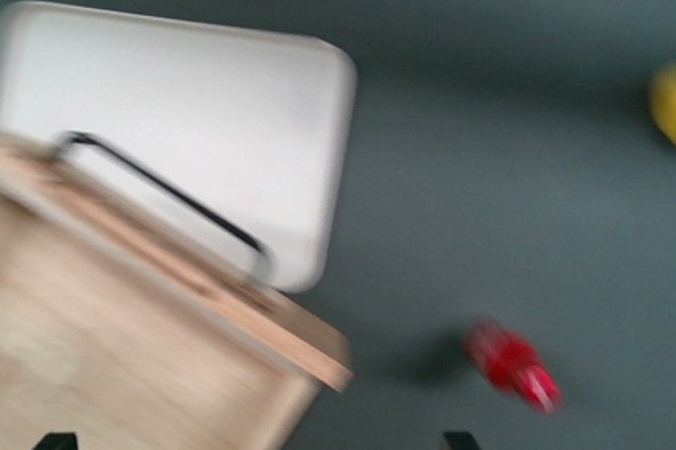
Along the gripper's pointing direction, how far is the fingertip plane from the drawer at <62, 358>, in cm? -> Approximately 26 cm.
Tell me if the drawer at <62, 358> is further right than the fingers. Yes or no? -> No.
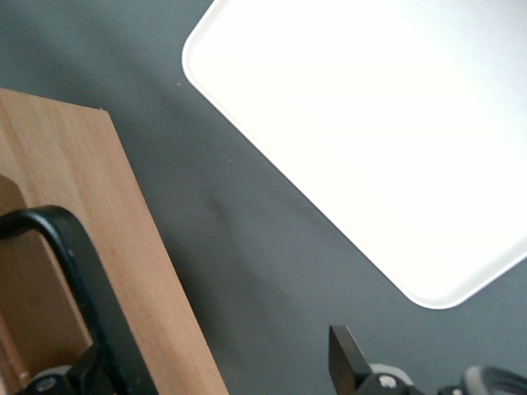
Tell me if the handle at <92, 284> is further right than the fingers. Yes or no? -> No.
